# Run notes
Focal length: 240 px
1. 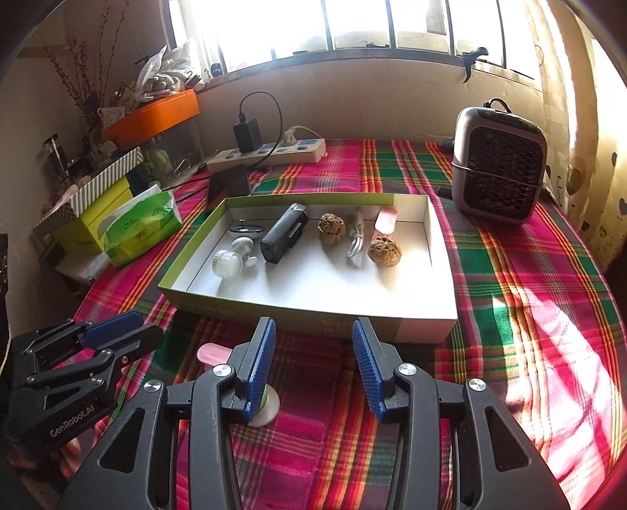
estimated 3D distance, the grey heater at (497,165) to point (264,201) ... 273 mm
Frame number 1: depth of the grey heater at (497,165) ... 186 mm
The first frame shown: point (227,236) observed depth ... 285 mm
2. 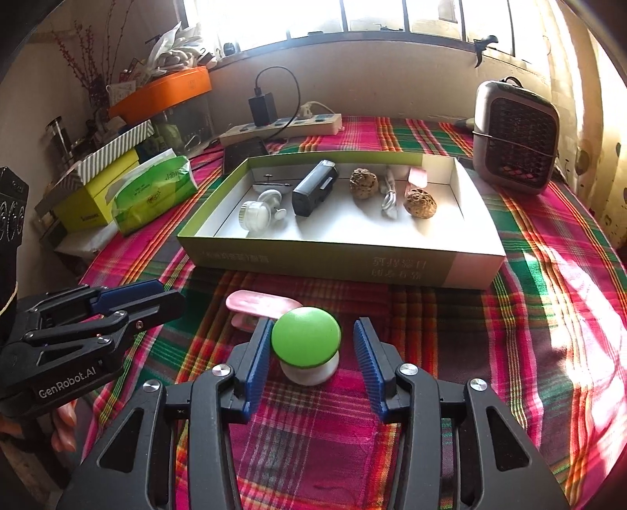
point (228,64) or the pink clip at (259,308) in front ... the pink clip at (259,308)
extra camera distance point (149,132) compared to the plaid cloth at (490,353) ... 263 mm
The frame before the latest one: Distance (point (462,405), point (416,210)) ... 215 mm
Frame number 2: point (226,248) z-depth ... 169 mm
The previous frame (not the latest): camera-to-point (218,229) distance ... 277 mm
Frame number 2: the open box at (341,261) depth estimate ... 151 mm
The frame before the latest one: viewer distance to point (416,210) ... 237 mm
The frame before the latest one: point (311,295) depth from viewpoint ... 205 mm
